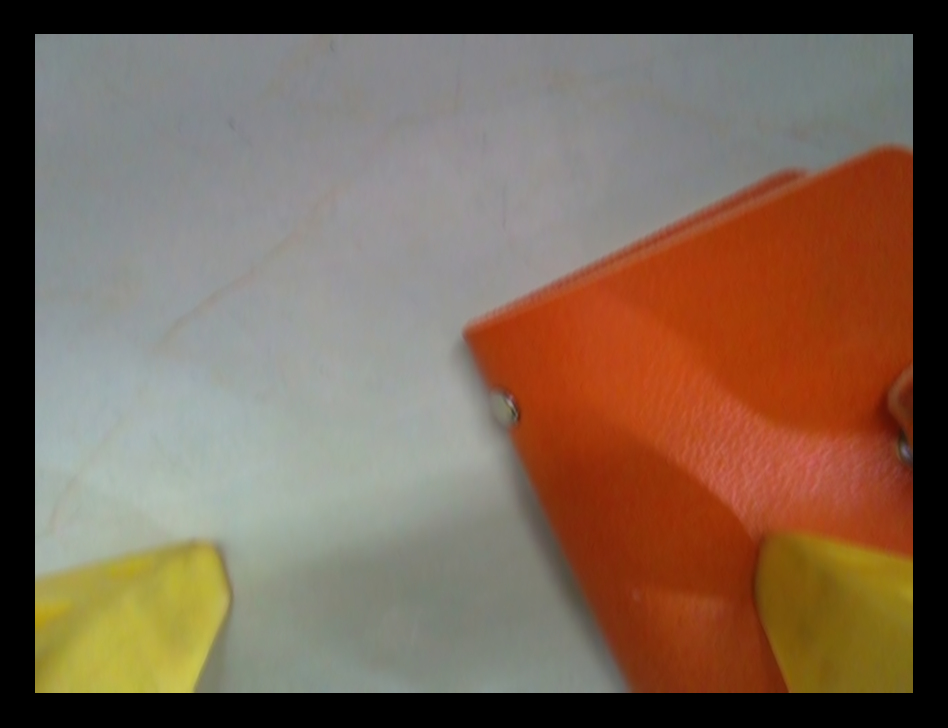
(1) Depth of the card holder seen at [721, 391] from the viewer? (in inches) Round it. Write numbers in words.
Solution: Three inches.
